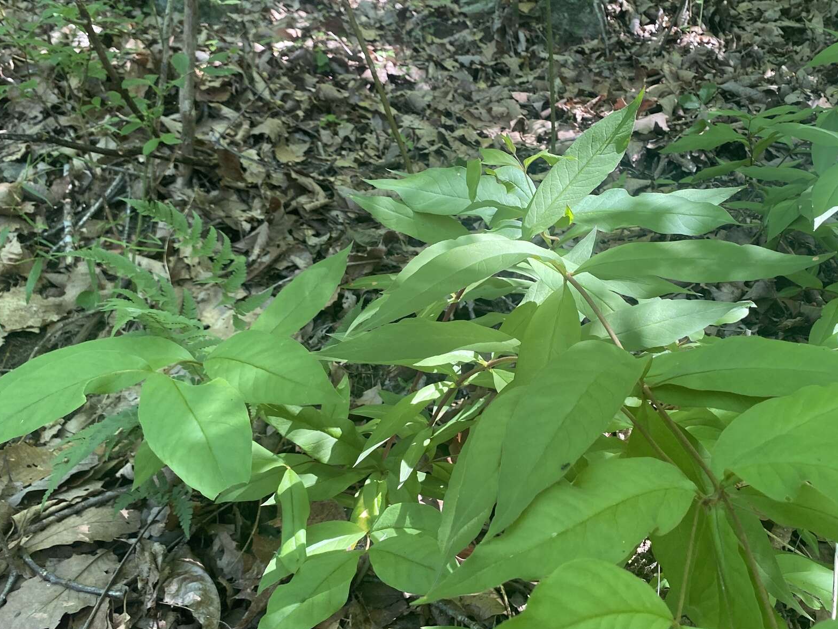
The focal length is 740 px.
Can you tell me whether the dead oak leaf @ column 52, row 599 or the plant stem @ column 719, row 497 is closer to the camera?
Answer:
plant stem
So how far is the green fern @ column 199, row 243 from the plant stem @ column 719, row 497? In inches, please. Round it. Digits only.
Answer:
24
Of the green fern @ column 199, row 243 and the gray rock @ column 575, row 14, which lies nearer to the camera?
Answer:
green fern
